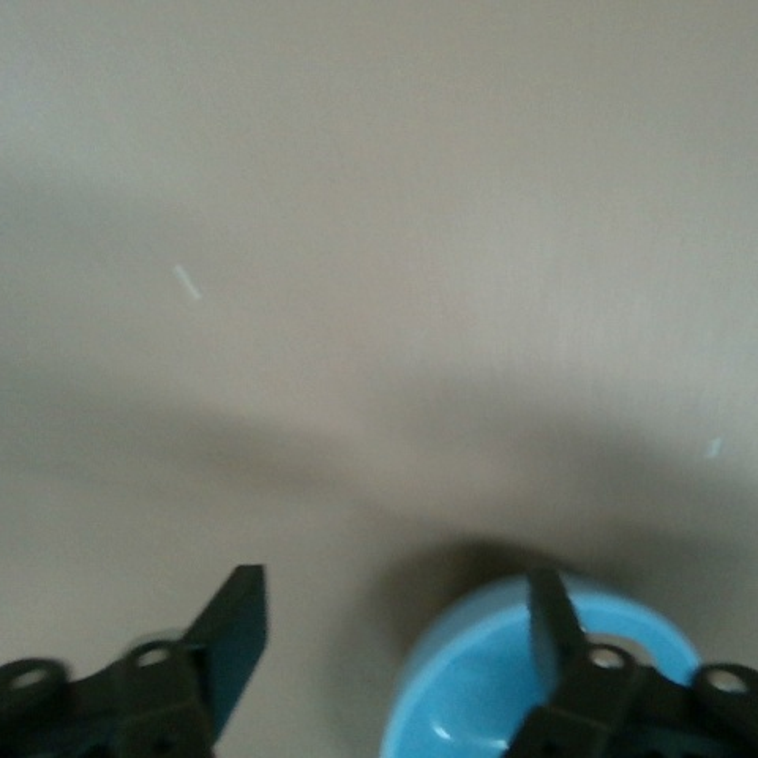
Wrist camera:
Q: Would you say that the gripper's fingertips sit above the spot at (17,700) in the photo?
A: yes
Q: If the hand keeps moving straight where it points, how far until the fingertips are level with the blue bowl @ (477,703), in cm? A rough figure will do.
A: 7 cm
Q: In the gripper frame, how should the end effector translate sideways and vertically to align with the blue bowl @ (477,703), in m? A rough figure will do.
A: 0.03 m to the right, then 0.07 m down
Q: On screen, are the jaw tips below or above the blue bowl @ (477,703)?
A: above
